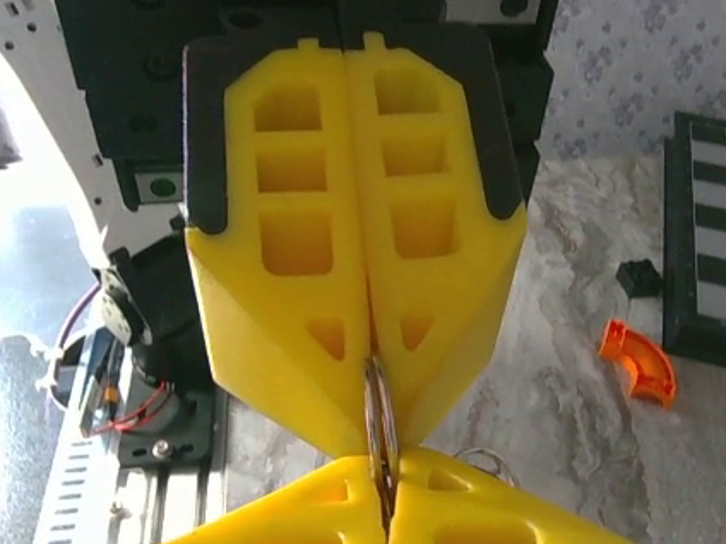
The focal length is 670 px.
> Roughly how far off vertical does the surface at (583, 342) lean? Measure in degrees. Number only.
90
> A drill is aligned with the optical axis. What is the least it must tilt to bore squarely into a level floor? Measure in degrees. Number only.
44
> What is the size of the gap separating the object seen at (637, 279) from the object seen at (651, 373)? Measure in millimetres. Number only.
54
